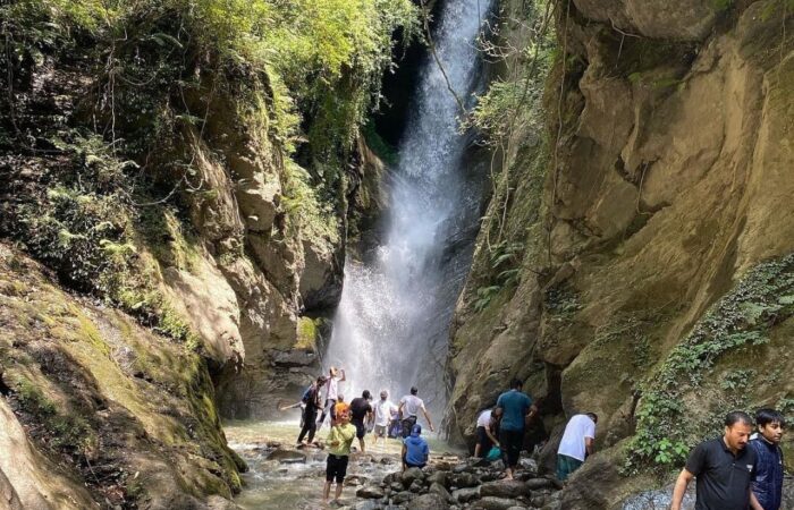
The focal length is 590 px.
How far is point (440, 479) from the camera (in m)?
9.008
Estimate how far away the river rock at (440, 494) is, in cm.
832.8
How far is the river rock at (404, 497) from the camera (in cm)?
818.0
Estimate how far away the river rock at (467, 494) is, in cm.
828.1
